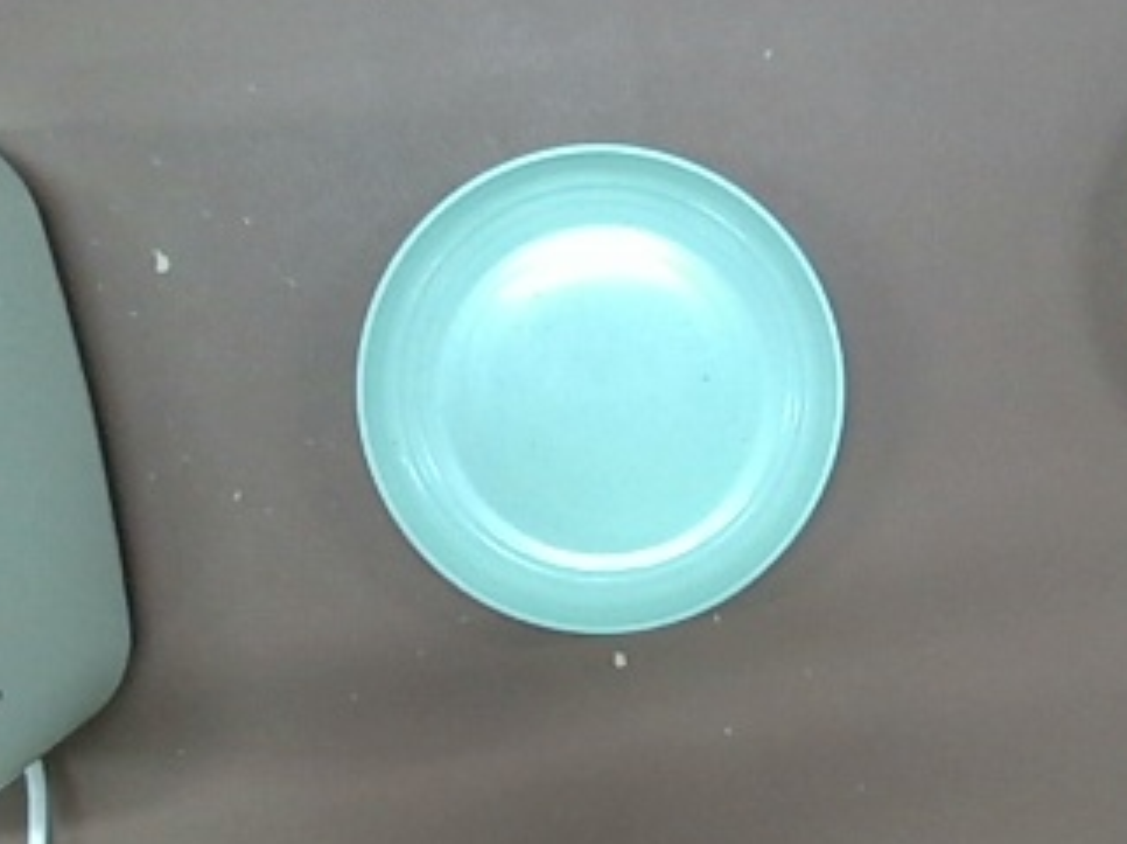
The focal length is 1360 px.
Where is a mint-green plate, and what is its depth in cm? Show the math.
Pixel: (603, 383)
Edge pixels: (600, 145), (600, 632)
Apparent size = 632 - 145 = 487 px
True size ≈ 20.1 cm
Depth = focal length * true size / apparent size = 1360 * 20.1 / 487 = 56.1 cm
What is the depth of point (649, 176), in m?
0.550
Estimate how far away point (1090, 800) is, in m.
0.623
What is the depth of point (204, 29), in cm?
54.7
